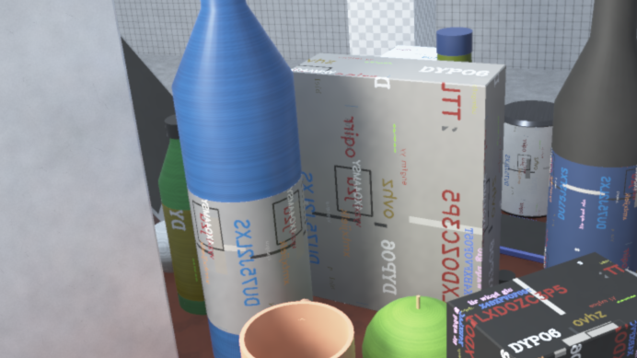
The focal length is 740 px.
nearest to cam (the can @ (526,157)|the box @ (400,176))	The box
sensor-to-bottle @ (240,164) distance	0.515 m
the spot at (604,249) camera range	0.576 m
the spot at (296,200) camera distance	0.553 m
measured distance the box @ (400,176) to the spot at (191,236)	0.188 m
